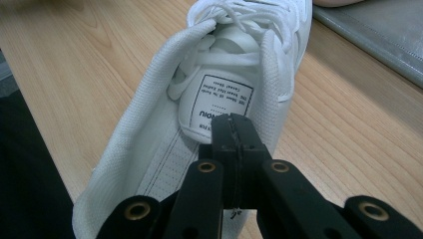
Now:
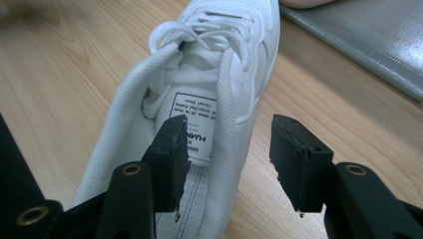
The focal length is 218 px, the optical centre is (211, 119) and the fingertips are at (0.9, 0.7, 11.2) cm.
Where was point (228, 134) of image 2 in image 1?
[271, 111]
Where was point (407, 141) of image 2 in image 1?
out of view
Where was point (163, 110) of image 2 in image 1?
[189, 91]
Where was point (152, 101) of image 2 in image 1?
[177, 81]
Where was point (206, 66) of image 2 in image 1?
[237, 50]
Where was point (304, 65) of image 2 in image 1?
[330, 63]
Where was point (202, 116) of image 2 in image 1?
[229, 99]
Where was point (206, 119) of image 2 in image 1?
[233, 103]
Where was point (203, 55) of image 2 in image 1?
[235, 40]
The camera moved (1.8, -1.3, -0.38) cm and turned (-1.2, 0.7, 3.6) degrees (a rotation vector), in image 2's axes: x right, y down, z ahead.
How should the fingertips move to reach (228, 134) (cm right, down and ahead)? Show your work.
Match in image 1: (271, 111)
Lens distortion: small
Without the rotation = (271, 111) rotated by (1.2, -0.7, -3.6) degrees = (267, 103)
Shift in x = 267 - 228 = 39 px
Pixels from centre = 267 - 211 = 56 px
Depth = (focal length * move right - pixels from centre * move ahead) / shift = (218 * 1.8 - 56 * (-0.38)) / 39 = (392.4 - (-21.28)) / 39 = 413.68 / 39 = 10.6 cm
Right of the camera = (x - centre x) * depth / focal length = (228 - 211) * 10.6 / 218 = 0.8 cm
Down from the camera = (y - centre y) * depth / focal length = (134 - 119) * 10.6 / 218 = 0.7 cm
Offset = (right, down, depth) - fingertips = (0.8, 0.7, 10.6) - (0.9, 0.7, 11.2) = (-0.1, 0.0, -0.6) cm
Would closing now pinch that exact spot? yes
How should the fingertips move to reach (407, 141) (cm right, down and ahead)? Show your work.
Match in image 1: out of view, so can't triangulate
Estimated depth ~ 18.6 cm
Right of the camera ~ 17.0 cm
Down from the camera ~ 2.0 cm
Offset = (right, down, depth) - fingertips = (17.0, 2.0, 18.6) - (0.9, 0.7, 11.2) = (16.1, 1.3, 7.4) cm
Would closing now pinch that exact spot? no
